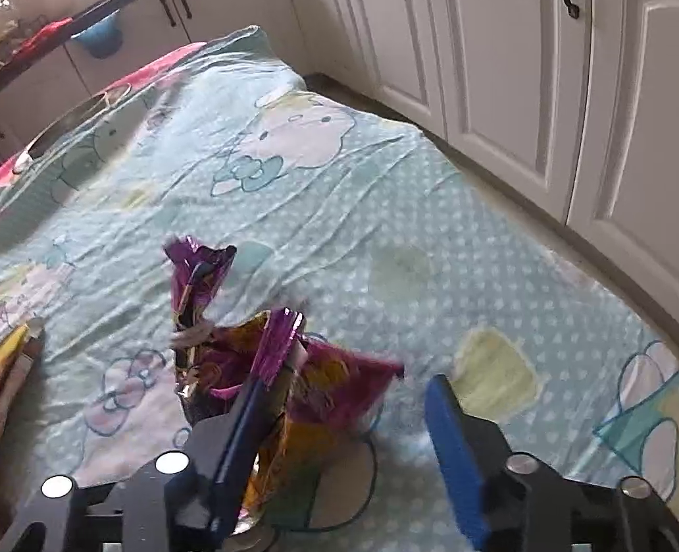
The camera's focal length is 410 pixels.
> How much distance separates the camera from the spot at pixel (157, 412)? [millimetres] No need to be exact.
139 mm
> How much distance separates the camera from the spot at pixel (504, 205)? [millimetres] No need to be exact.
911 mm
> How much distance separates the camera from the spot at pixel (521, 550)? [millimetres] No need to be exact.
50 mm
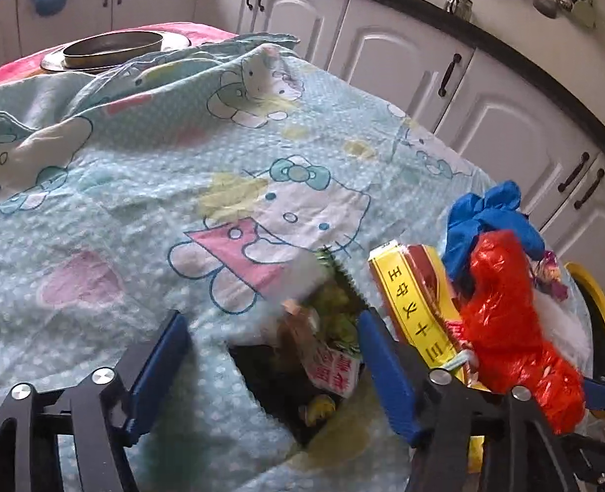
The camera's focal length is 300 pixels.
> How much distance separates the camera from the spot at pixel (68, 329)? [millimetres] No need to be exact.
90 mm
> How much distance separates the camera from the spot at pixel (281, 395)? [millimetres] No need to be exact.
104 mm
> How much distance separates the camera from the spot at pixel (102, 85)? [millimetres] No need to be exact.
176 mm
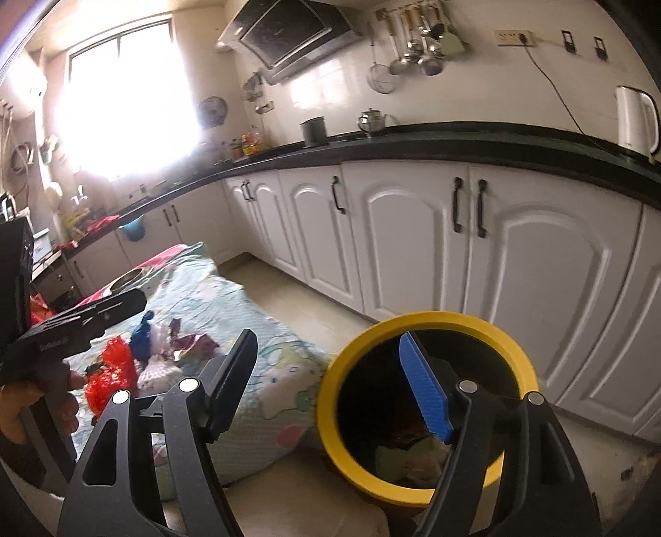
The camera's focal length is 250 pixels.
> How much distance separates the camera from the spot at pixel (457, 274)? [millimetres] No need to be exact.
581 mm
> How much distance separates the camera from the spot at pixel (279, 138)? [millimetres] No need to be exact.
1818 mm
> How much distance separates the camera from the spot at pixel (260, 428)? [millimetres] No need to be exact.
225 mm
